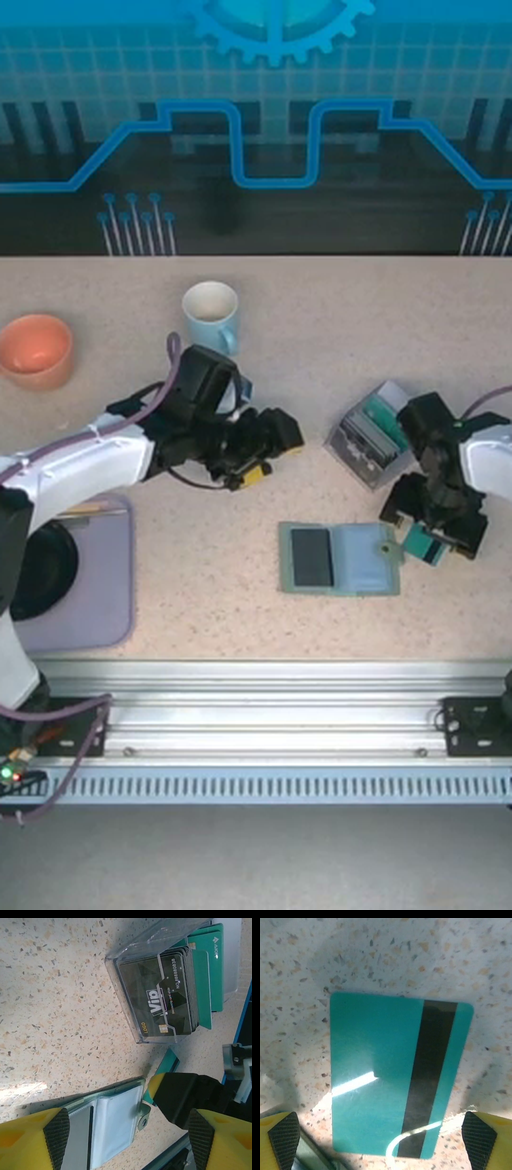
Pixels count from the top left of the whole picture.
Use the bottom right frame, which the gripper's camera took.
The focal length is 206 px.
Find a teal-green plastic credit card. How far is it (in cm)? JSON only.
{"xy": [392, 1076], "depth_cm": 9.0}
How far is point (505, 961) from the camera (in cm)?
6.9
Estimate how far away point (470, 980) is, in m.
0.072
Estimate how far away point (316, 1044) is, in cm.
8.5
